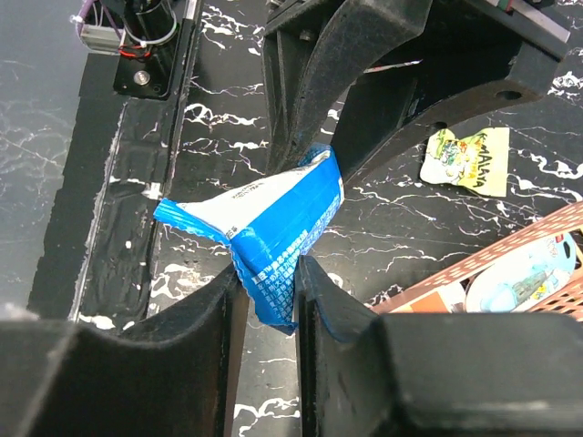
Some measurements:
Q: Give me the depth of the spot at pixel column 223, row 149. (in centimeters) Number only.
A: 44.4
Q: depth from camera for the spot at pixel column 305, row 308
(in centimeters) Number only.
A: 9.4
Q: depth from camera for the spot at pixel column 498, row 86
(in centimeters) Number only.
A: 11.9
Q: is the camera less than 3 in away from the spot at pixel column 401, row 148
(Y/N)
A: N
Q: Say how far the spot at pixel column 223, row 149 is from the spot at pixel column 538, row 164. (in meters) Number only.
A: 0.411
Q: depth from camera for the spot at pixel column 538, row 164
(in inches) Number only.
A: 18.4
